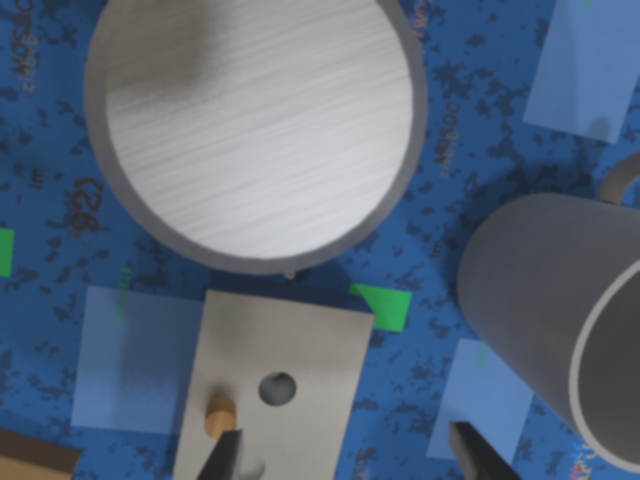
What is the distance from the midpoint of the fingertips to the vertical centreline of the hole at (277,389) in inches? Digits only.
0.8
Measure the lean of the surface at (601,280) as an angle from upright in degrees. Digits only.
0
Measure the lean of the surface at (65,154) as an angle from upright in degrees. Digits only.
90
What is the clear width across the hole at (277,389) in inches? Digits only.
0.6
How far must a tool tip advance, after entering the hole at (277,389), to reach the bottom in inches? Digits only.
0.9
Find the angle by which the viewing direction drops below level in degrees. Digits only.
73
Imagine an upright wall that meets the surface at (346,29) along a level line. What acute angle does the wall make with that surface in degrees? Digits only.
90
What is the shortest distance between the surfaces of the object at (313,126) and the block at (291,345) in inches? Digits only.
1.6
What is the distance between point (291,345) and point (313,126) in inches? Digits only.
5.6
